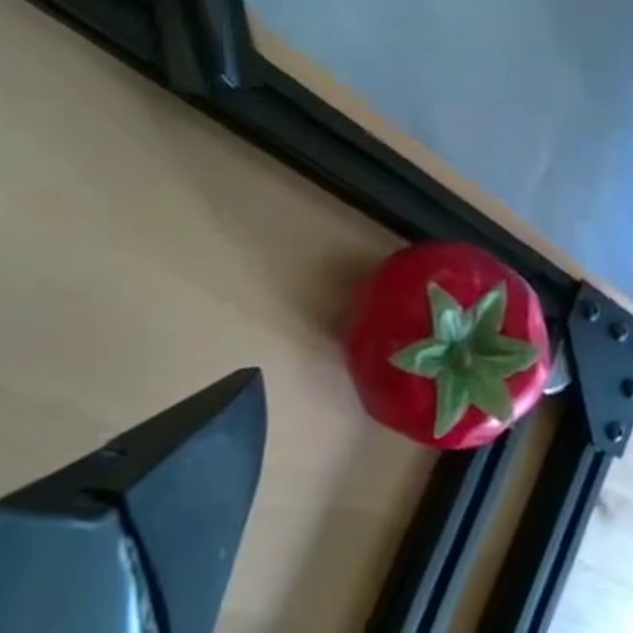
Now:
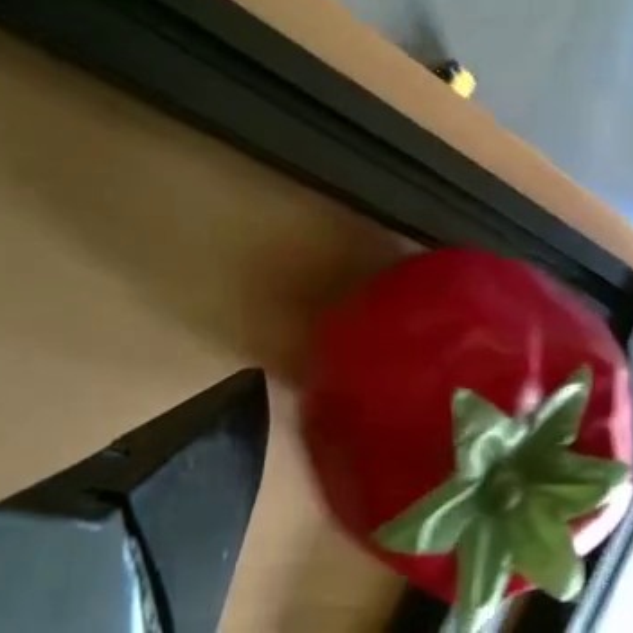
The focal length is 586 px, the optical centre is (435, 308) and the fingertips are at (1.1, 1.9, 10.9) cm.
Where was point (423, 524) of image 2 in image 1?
[416, 356]
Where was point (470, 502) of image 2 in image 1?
[442, 358]
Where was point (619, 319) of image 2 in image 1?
[561, 308]
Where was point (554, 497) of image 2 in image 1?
[493, 363]
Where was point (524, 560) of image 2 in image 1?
[476, 396]
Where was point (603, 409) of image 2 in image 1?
[520, 312]
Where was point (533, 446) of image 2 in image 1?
[477, 332]
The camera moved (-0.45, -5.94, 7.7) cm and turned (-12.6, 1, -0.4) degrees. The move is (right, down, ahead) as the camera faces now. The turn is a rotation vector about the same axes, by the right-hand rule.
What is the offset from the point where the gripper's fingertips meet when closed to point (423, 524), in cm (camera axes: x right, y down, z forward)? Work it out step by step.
Match in image 1: (416, 356)
Lens distortion: small
Without the rotation = (416, 356) rotated by (12.6, -1, 0.4) degrees = (406, 226)
Parallax in y = 226 − 524 = -298 px
Pixels from centre = 226 − 308 = -82 px
Depth = (focal length × move down − pixels from centre × move ahead) ÷ parallax = (586 × (-5.94) − (-82) × 7.7) ÷ (-298) = (-3480.84 − (-631.4)) ÷ (-298) = -2849.44 ÷ (-298) = 9.6 cm
Right of the camera = (x − centre x) × depth ÷ focal length = (423 − 435) × 9.6 ÷ 586 = -0.2 cm
Down from the camera = (y − centre y) × depth ÷ focal length = (524 − 308) × 9.6 ÷ 586 = 3.5 cm
Offset = (right, down, depth) − fingertips = (-0.2, 3.5, 9.6) − (1.1, 1.9, 10.9) = (-1.3, 1.6, -1.3) cm
Between the fingers? maybe
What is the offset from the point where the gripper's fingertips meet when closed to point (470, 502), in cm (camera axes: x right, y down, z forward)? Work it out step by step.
Match in image 1: (442, 358)
Lens distortion: small
Without the rotation = (442, 358) rotated by (12.6, -1, 0.4) degrees = (432, 229)
Parallax in y = 229 − 502 = -273 px
Pixels from centre = 229 − 308 = -79 px
Depth = (focal length × move down − pixels from centre × move ahead) ÷ parallax = (586 × (-5.94) − (-79) × 7.7) ÷ (-273) = (-3480.84 − (-608.3)) ÷ (-273) = -2872.54 ÷ (-273) = 10.5 cm
Right of the camera = (x − centre x) × depth ÷ focal length = (470 − 435) × 10.5 ÷ 586 = 0.6 cm
Down from the camera = (y − centre y) × depth ÷ focal length = (502 − 308) × 10.5 ÷ 586 = 3.5 cm
Offset = (right, down, depth) − fingertips = (0.6, 3.5, 10.5) − (1.1, 1.9, 10.9) = (-0.5, 1.6, -0.4) cm
Between the fingers? maybe
